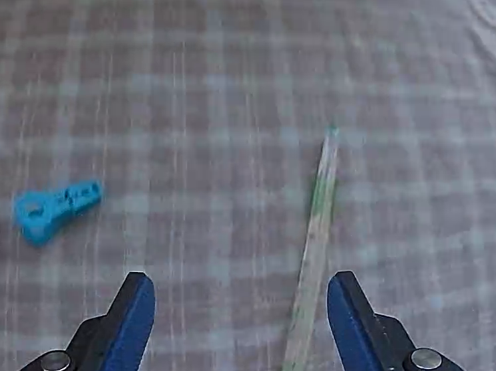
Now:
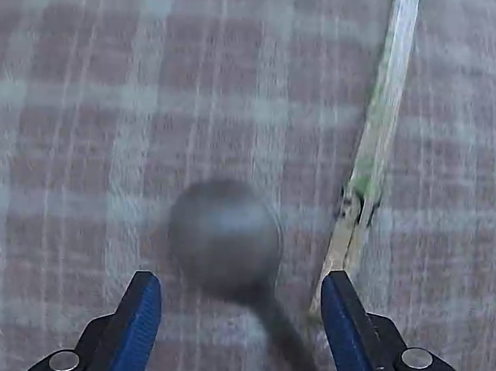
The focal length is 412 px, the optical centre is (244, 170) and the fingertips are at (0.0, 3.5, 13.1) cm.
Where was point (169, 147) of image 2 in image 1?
out of view
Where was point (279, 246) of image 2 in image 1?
out of view
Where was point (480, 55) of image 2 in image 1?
[387, 246]
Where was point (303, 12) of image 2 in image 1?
[238, 260]
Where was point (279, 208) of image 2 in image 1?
out of view
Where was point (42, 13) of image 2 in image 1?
[57, 287]
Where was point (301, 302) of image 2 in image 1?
out of view
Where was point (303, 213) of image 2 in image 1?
out of view
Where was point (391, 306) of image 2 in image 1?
out of view
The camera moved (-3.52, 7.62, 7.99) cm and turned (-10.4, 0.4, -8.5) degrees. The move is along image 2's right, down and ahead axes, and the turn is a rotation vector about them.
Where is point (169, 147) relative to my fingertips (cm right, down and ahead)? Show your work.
In image 1: out of view, so can't triangulate
Depth ≈ 14.6 cm
Right of the camera = (x − centre x) × depth / focal length = (169 − 244) × 14.6 / 412 = -2.7 cm
Down from the camera = (y − centre y) × depth / focal length = (147 − 170) × 14.6 / 412 = -0.8 cm
Offset = (right, down, depth) − fingertips = (-2.7, -0.8, 14.6) − (0.0, 3.5, 13.1) = (-2.7, -4.3, 1.5) cm
Is that point where the fingertips would close? no
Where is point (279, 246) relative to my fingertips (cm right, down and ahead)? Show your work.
In image 1: out of view, so can't triangulate
Depth ≈ 14.2 cm
Right of the camera = (x − centre x) × depth / focal length = (279 − 244) × 14.2 / 412 = 1.2 cm
Down from the camera = (y − centre y) × depth / focal length = (246 − 170) × 14.2 / 412 = 2.6 cm
Offset = (right, down, depth) − fingertips = (1.2, 2.6, 14.2) − (0.0, 3.5, 13.1) = (1.2, -0.9, 1.1) cm
Is that point where the fingertips would close? maybe
